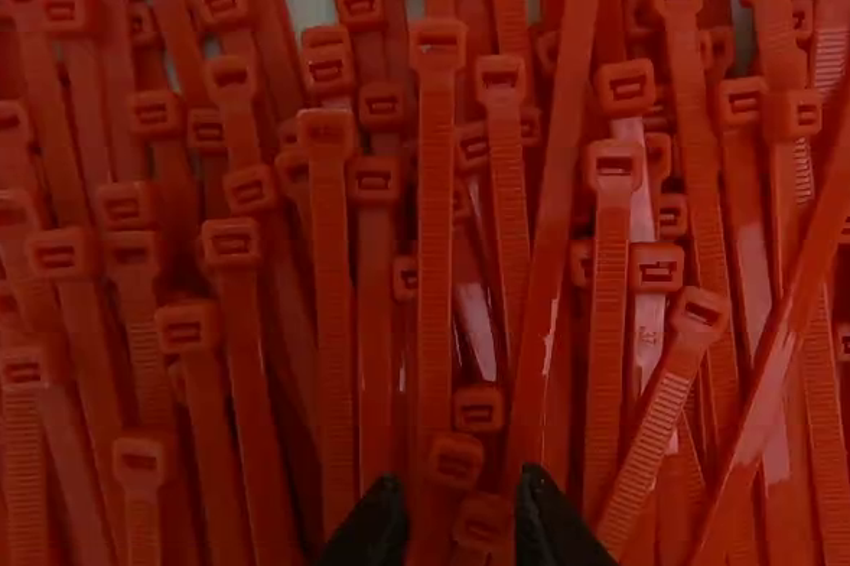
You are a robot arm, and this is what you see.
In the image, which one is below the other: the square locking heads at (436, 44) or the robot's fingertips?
the robot's fingertips

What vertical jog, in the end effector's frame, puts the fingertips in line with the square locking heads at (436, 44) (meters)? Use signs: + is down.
-0.069

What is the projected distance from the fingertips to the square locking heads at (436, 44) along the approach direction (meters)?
0.035

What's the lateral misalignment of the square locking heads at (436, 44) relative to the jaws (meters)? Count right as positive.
-0.004

